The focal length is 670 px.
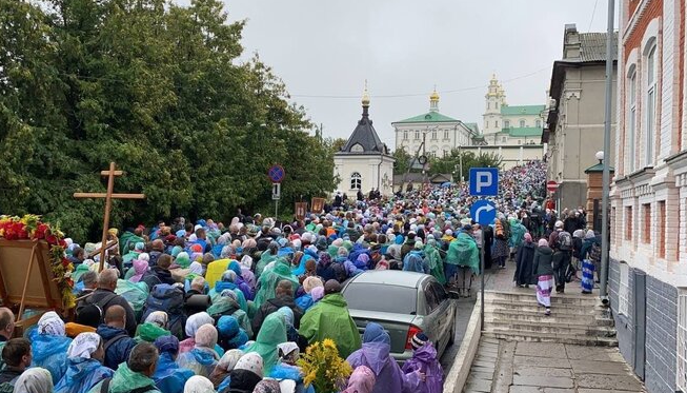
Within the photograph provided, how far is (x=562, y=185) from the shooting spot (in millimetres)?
30210

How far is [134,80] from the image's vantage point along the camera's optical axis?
18.9m

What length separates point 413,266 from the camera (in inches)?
567

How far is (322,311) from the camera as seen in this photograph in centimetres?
768

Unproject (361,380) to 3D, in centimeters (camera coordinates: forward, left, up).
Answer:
(513, -14, -141)

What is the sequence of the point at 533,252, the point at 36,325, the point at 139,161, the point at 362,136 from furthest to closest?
the point at 362,136 > the point at 139,161 > the point at 533,252 > the point at 36,325

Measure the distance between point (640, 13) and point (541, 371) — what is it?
6348mm

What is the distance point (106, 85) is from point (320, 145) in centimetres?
1701

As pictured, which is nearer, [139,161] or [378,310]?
[378,310]

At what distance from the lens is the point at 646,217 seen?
10904 millimetres

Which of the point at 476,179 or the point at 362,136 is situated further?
the point at 362,136

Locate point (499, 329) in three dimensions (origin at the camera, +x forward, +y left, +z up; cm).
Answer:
(1363, -316, -269)

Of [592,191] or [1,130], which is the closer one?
[1,130]

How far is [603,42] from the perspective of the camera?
3321 cm

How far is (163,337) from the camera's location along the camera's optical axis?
5787mm

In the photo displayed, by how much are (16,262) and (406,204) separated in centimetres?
2757

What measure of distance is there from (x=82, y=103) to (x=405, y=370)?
13765mm

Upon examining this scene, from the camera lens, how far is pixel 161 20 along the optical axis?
81.4 feet

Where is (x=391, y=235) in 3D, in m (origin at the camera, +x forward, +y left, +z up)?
(17.74, -1.28, -1.03)

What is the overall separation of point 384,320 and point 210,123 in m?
17.0

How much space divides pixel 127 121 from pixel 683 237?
52.5ft

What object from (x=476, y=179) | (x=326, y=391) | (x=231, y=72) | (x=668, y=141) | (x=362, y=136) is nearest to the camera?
(x=326, y=391)

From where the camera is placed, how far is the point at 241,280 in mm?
10310
